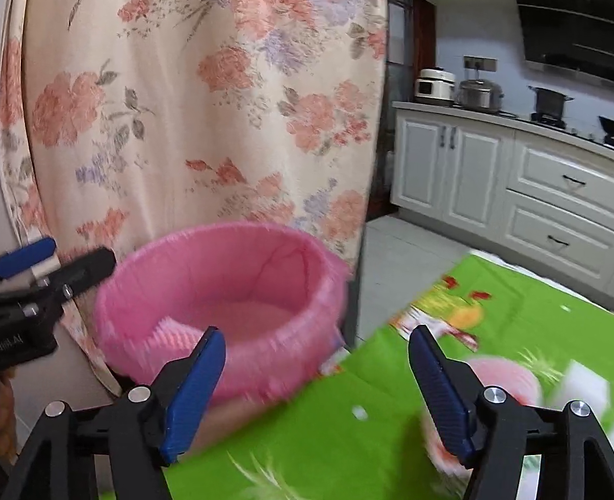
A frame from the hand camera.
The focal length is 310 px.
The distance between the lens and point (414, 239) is 184.6 centimeters.
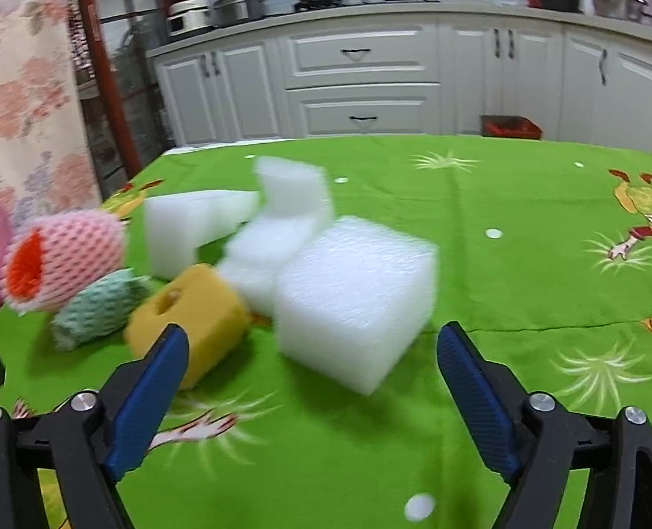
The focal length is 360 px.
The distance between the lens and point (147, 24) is 167.5 centimeters.
